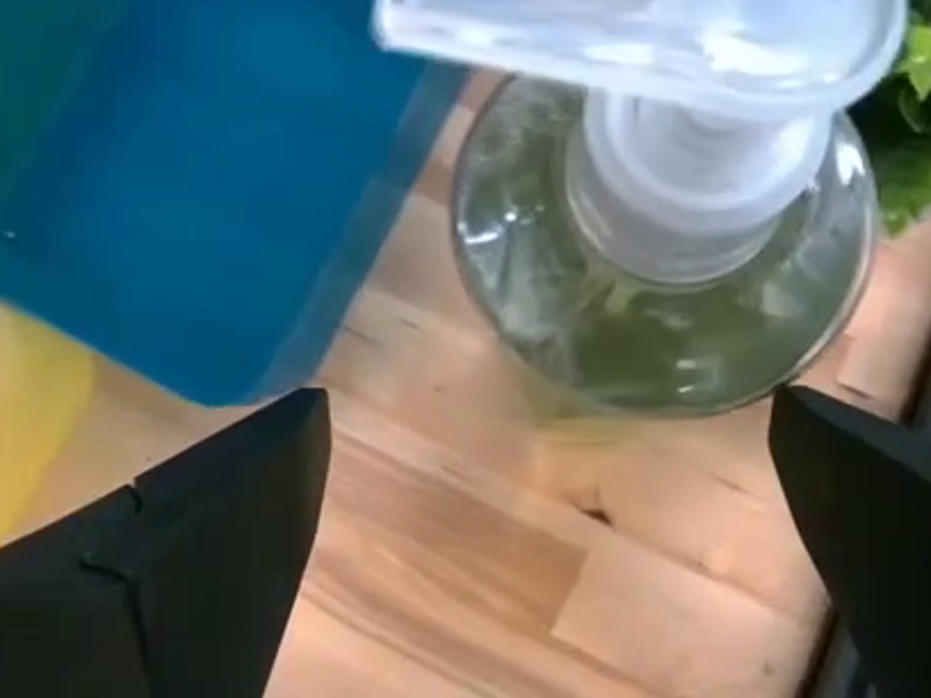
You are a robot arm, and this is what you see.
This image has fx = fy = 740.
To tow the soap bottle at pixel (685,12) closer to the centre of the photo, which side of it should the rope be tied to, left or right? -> Left
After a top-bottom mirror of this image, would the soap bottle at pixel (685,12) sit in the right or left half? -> Right
